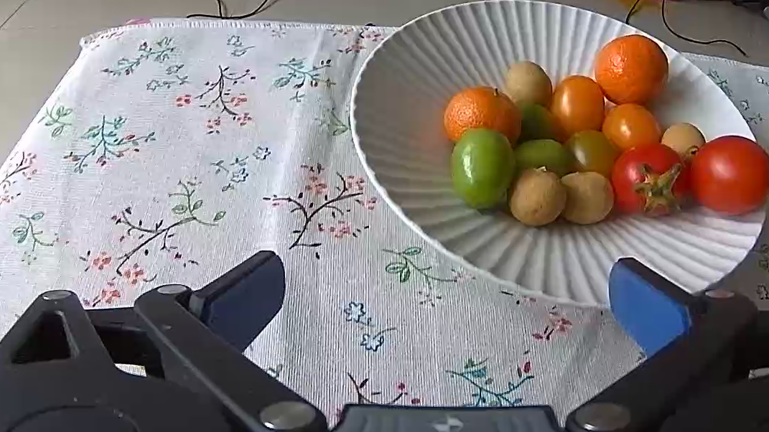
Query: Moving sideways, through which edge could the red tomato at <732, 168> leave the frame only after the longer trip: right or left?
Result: Left
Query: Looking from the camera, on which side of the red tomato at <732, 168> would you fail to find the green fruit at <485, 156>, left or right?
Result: Right
